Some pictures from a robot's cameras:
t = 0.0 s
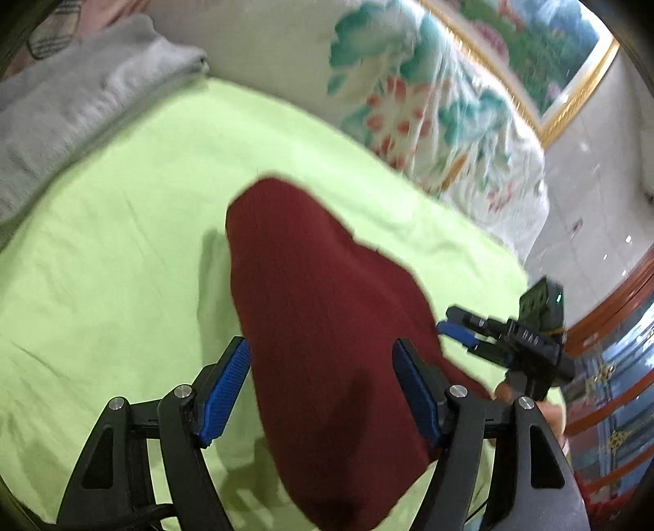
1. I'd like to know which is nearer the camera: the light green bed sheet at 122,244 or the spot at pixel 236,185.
The light green bed sheet at 122,244.
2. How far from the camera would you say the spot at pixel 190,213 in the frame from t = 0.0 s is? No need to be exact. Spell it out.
Nine inches.
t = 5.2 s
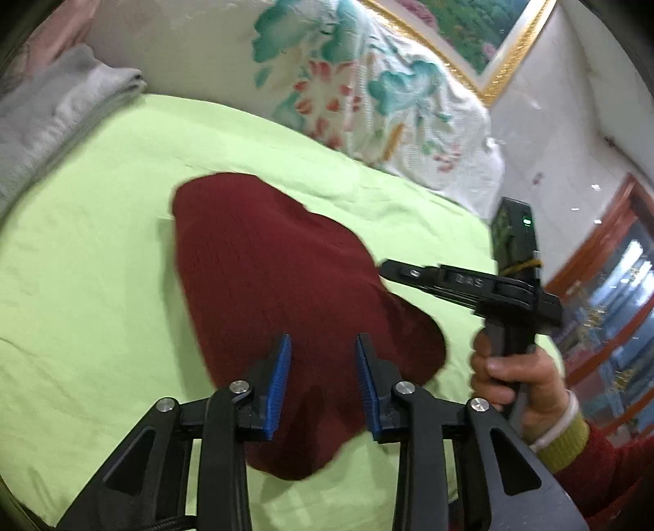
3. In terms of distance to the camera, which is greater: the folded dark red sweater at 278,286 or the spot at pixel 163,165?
The spot at pixel 163,165.
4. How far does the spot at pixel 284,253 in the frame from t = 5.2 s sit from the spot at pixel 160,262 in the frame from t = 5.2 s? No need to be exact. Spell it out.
Five inches.
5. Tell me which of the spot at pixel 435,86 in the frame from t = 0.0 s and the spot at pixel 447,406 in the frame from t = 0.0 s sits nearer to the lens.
The spot at pixel 447,406 in the frame from t = 0.0 s.
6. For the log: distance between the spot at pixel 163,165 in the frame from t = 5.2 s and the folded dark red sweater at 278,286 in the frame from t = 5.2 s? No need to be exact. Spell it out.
Eleven inches.
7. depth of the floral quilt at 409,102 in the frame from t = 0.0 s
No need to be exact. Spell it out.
Seventeen inches.
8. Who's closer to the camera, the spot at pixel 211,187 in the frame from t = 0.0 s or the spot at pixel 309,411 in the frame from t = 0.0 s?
The spot at pixel 309,411 in the frame from t = 0.0 s.
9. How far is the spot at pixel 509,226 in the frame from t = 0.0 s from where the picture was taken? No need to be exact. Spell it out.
Twenty-nine inches.
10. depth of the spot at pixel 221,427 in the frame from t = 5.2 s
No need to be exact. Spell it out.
Two inches.
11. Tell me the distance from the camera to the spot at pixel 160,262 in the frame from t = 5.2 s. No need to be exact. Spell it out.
Eight inches.
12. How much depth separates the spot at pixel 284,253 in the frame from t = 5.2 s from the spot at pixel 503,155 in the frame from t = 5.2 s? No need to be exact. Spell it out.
Thirty inches.
